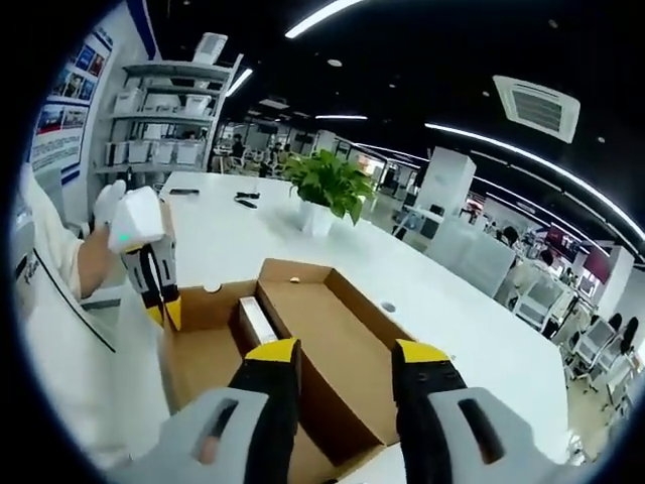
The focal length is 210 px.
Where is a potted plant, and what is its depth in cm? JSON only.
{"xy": [333, 187], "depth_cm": 74.3}
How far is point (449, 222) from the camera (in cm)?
106.9
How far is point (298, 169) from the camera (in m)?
0.76
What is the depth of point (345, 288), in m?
0.40
